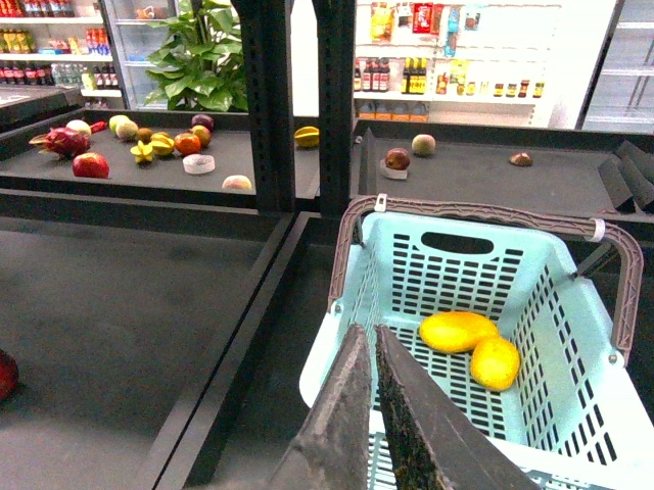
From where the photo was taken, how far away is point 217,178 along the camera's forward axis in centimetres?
127.0

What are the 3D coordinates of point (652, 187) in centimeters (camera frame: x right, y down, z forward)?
(89.7, -17.4, 111.2)

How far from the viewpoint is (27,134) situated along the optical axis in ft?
4.841

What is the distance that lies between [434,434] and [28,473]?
60.6cm

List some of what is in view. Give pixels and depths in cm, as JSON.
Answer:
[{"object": "mango", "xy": [457, 331], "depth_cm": 61.2}]

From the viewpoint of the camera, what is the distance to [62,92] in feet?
5.602

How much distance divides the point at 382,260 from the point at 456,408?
0.597m

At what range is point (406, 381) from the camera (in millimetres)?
76

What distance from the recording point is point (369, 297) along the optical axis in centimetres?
60.7

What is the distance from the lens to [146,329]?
2.272 ft

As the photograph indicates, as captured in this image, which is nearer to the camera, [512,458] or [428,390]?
[428,390]

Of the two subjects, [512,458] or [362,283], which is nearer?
[512,458]

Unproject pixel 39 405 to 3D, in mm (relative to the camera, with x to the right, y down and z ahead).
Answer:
(-399, 216, 560)

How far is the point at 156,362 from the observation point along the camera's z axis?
62.6 centimetres

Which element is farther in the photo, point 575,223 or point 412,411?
point 575,223

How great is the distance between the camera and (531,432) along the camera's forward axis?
1.615 ft

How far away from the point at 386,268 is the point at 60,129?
1337 mm

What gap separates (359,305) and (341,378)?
46.6cm
